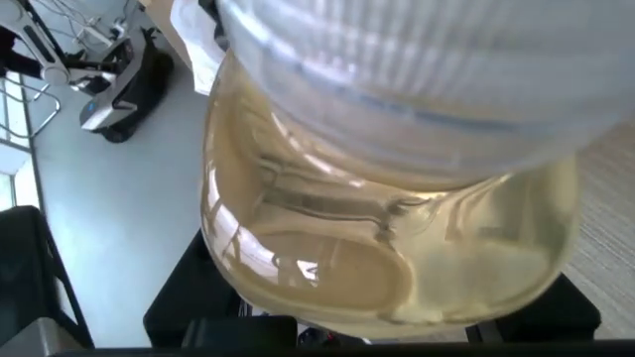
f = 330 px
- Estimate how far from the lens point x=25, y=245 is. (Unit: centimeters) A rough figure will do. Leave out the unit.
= 40
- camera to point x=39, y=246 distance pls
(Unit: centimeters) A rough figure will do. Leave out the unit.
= 40
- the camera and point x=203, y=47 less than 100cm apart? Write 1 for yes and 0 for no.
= 1
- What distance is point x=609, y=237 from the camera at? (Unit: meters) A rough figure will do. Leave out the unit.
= 0.24
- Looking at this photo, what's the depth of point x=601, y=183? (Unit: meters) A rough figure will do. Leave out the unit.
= 0.25
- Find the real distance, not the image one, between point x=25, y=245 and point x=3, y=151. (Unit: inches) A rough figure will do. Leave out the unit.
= 100
